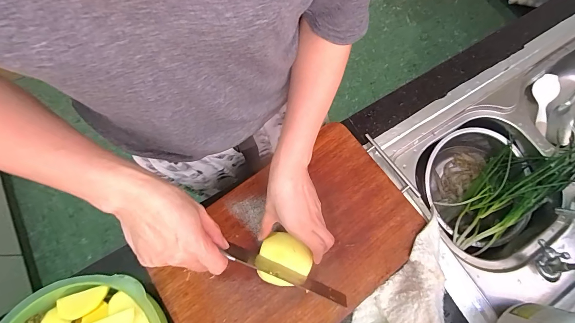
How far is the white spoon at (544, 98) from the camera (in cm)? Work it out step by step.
Opposite edges: (557, 76), (539, 131)
True size across the view ≈ 15.6 cm
Size in the image = √((557 − 539)² + (131 − 76)²) = 58 px
Focal length ≈ 310 px
Distance from the camera = focal length × true size / size in the image = 310 × 15.6 / 58 = 83.4 cm
